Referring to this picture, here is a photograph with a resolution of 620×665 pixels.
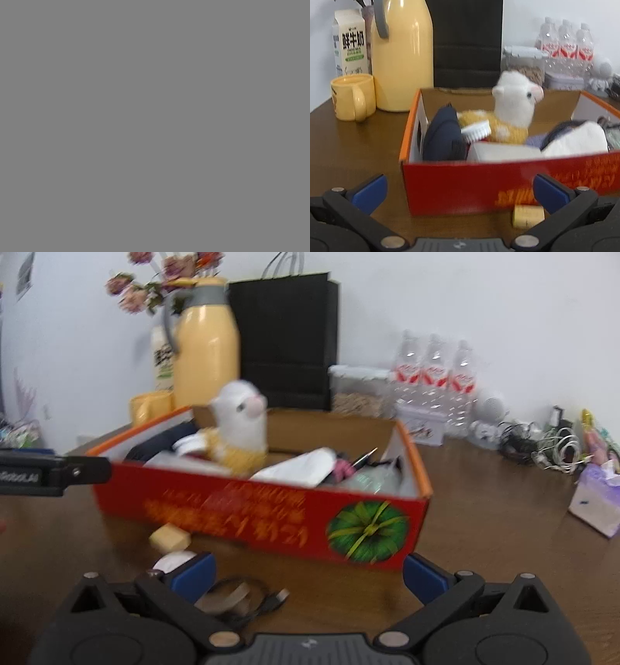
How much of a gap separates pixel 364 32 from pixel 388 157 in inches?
14.17

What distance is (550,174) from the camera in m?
0.209

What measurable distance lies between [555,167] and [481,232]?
9.5 centimetres

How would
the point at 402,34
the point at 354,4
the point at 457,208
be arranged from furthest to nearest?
the point at 354,4, the point at 402,34, the point at 457,208

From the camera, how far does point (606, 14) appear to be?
0.607 metres

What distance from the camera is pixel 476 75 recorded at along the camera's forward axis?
0.585 meters

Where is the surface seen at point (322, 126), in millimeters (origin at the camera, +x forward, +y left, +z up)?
(398, 286, -3)

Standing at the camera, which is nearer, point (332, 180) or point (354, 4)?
point (332, 180)

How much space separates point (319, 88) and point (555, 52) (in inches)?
31.74

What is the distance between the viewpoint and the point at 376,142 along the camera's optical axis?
1.165ft

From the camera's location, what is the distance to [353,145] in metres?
0.343

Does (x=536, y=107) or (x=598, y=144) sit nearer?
(x=598, y=144)

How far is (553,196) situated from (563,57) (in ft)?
2.039

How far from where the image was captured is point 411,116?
275mm

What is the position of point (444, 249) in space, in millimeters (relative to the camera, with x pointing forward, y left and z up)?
(57, 6, -34)

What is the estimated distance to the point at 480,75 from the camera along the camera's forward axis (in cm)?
58.5

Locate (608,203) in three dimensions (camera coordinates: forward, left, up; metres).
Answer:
(0.081, -0.062, -0.034)

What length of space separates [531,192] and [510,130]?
0.344 ft

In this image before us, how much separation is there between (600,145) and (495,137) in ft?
0.465

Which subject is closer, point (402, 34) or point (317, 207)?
point (317, 207)

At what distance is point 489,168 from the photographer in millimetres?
196

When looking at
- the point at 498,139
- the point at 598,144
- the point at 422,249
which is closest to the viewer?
the point at 422,249

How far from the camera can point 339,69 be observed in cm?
51.6
